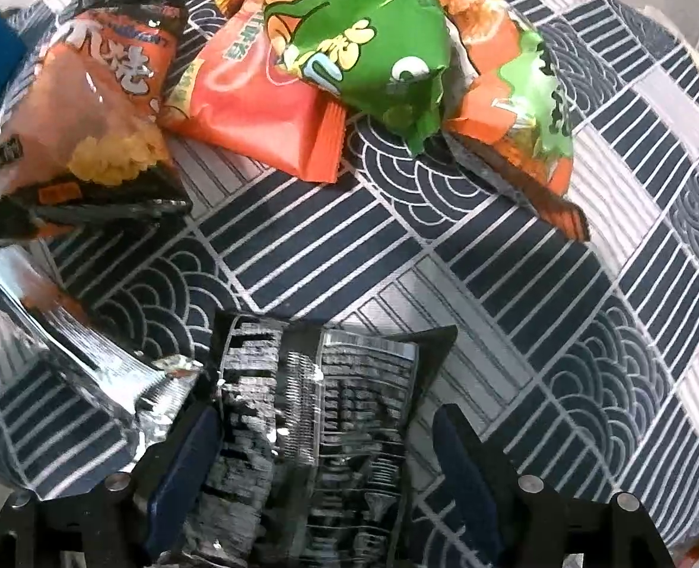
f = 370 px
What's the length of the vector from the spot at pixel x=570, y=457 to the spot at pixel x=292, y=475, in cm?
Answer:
About 12.0 centimetres.
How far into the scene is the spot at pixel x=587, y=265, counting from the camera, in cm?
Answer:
About 15.4 centimetres.
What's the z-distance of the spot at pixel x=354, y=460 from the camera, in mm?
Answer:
About 101 millimetres.
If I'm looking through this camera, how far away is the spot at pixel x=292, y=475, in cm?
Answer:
About 9.7 centimetres.
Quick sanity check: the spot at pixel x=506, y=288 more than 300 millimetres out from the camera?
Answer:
No.
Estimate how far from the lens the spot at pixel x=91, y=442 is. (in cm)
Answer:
About 11.6 centimetres.
